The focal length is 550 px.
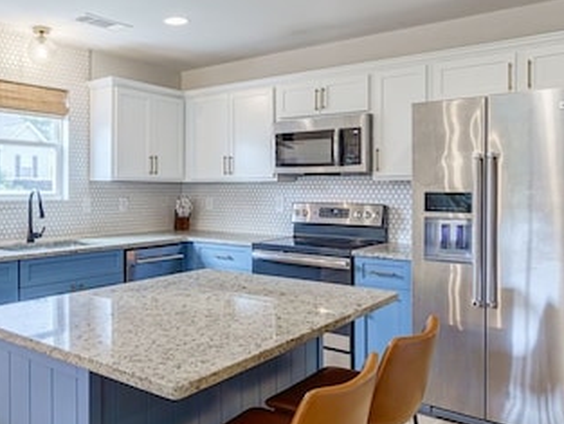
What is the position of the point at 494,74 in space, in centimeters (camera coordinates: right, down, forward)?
(127, -85, 362)

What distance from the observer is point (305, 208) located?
4607 millimetres

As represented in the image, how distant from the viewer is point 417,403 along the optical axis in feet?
6.37

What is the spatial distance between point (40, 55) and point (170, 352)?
3.19m

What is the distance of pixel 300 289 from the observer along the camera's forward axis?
7.75ft

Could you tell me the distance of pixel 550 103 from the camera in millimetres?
3026

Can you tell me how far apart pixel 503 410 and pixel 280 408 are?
1.82 m

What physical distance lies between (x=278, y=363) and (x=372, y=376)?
739mm

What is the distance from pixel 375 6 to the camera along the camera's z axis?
3.61 m

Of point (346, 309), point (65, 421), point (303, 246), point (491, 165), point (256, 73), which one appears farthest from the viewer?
point (256, 73)

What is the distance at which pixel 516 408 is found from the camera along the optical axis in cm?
319

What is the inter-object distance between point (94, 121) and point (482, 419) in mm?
3379

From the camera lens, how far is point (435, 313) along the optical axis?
3391mm

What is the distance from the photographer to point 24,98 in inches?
151

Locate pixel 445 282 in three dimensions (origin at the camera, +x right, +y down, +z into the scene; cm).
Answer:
(89, 39, 333)

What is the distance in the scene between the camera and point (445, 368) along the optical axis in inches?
133

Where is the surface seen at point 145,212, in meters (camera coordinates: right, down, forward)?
(-1.27, 0.00, 4.95)

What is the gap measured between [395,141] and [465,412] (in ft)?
5.71

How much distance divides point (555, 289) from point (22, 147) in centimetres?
354

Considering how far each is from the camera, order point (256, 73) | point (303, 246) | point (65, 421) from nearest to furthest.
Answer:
point (65, 421) < point (303, 246) < point (256, 73)

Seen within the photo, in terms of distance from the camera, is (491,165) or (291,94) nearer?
(491,165)

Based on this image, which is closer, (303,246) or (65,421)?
(65,421)

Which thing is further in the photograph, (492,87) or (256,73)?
(256,73)
